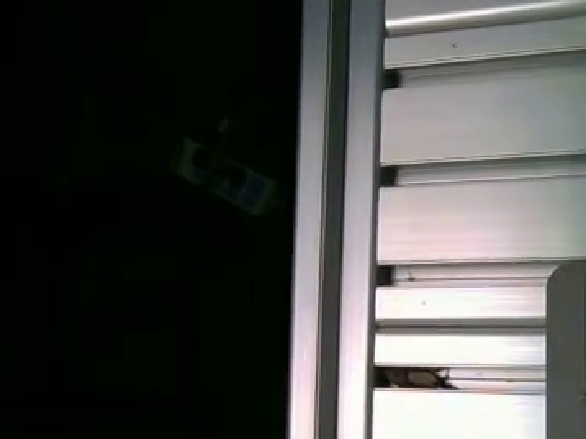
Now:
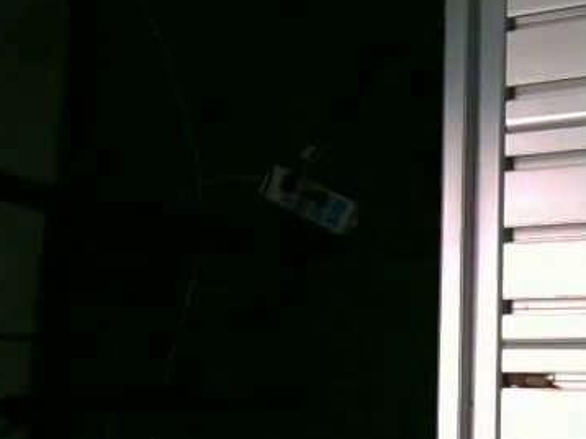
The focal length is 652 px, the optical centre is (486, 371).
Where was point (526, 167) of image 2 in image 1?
[413, 85]
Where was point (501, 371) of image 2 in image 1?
[375, 363]
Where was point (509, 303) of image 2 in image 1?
[388, 271]
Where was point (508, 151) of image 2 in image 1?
[388, 62]
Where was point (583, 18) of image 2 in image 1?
out of view
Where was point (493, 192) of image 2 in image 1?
[368, 118]
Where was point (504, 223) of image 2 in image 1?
[382, 161]
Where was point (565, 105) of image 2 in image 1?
[467, 1]
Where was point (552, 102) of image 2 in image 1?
out of view
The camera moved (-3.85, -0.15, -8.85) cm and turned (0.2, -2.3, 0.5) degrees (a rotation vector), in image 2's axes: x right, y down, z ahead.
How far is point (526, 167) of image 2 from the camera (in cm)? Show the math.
Match in image 1: (413, 85)
Lens distortion: small
With the camera's turn undone = (413, 85) rotated by (-0.2, 2.3, -0.5) degrees = (437, 89)
Shift in x = 437 − 526 = -89 px
Pixels from centre = 437 − 486 = -49 px
Depth = (focal length × move right − pixels from centre × move ahead) ÷ shift = (652 × (-3.85) − (-49) × (-8.85)) ÷ (-89) = (-2510.2 − 433.65) ÷ (-89) = -2943.85 ÷ (-89) = 33.1 cm
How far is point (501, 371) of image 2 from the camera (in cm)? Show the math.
Match in image 1: (375, 363)
Lens distortion: small
With the camera's turn undone = (375, 363) rotated by (-0.2, 2.3, -0.5) degrees = (402, 366)
Shift in x = 402 − 501 = -99 px
Pixels from centre = 402 − 486 = -84 px
Depth = (focal length × move right − pixels from centre × move ahead) ÷ shift = (652 × (-3.85) − (-84) × (-8.85)) ÷ (-99) = (-2510.2 − 743.4) ÷ (-99) = -3253.6 ÷ (-99) = 32.9 cm
